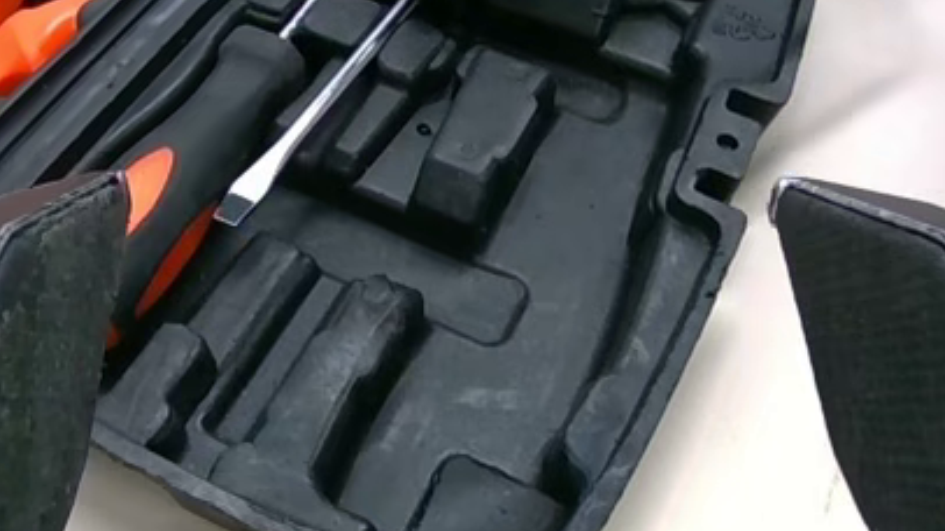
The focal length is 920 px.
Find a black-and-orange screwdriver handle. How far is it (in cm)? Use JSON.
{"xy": [185, 164], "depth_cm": 20.1}
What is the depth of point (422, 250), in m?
0.22
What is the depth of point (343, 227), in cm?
22.0
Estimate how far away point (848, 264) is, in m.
0.09
